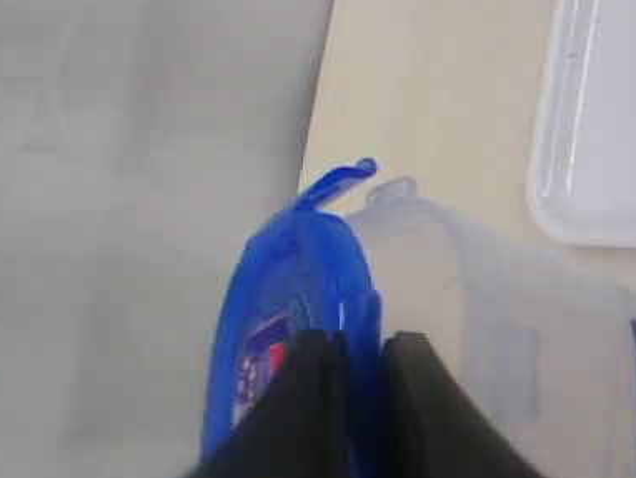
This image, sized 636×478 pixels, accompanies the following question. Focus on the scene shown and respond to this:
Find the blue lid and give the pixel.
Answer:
(270, 287)

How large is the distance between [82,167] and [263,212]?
12.8cm

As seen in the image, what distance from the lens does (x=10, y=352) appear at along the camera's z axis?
533mm

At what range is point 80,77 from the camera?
54.1 centimetres

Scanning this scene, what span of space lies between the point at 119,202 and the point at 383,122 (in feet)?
0.602

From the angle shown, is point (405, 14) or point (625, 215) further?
point (405, 14)

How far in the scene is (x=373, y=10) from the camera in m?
0.567

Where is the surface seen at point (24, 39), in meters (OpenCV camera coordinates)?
(-0.183, -0.125, 0.526)

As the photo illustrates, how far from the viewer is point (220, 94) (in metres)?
0.579

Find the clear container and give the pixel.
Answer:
(541,382)

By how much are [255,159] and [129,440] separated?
0.692 ft

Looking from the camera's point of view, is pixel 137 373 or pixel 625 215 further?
pixel 137 373

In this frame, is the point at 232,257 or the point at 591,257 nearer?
the point at 591,257

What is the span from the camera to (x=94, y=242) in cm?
55.0

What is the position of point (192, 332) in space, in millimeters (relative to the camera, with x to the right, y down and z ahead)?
(-87, 65, 583)

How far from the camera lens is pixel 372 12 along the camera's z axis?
56.9 cm

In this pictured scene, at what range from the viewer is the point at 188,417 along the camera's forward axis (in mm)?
588

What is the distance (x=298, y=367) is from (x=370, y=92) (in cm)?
46.1

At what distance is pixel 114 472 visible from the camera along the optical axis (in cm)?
56.8
